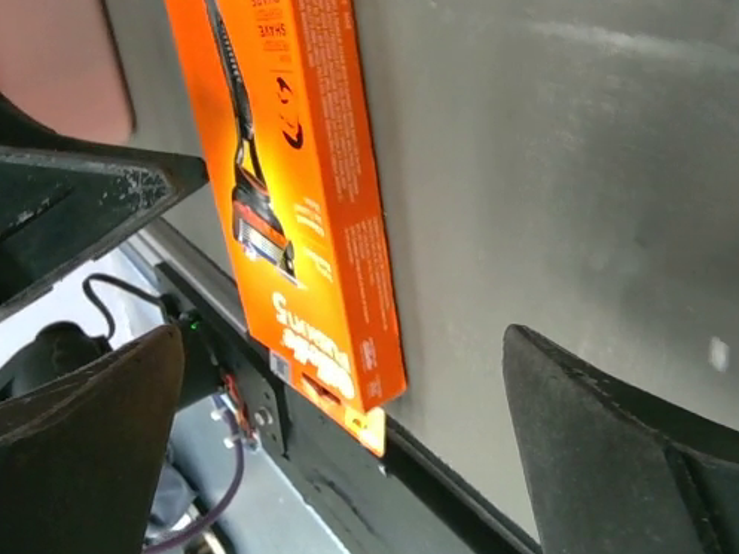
The point at 732,156 appears at a camera distance of 0.117 m.
The point at 562,462 appears at a camera distance of 0.109 m.
The point at 255,377 appears at a camera distance of 0.394 m.
The point at 330,360 appears at a camera distance of 0.253 m.
The point at 409,360 appears at a camera distance of 0.246 m.
The point at 705,103 appears at a camera distance of 0.117 m.
The distance from the camera to the point at 14,6 is 0.336 m.
